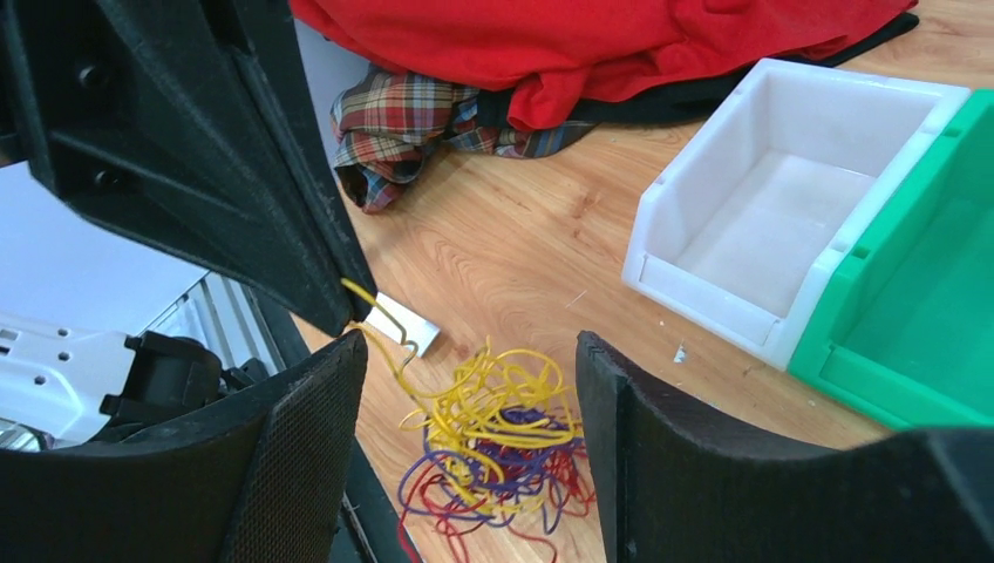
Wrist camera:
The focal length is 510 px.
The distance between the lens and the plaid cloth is 506 millimetres.
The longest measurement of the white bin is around 183 millimetres.
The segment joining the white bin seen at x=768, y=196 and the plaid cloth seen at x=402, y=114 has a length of 341 millimetres.
